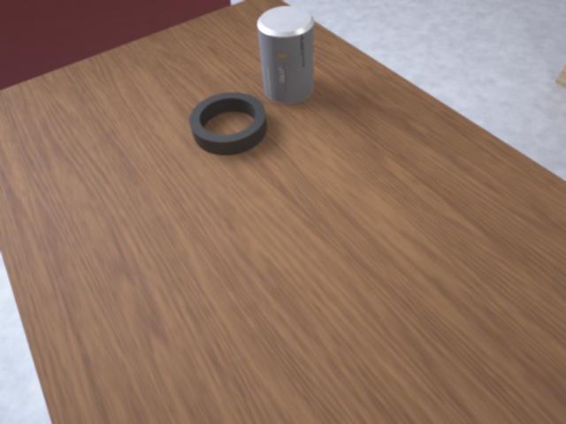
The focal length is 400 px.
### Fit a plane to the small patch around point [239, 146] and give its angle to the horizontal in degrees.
About 90 degrees

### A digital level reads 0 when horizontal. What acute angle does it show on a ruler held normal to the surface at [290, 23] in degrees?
About 90 degrees

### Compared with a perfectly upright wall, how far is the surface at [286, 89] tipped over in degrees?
About 0 degrees

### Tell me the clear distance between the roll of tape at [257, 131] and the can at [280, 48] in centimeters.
About 2.8 cm

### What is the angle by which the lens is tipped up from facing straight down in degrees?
About 37 degrees

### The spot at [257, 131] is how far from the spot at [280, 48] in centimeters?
About 10.9 cm

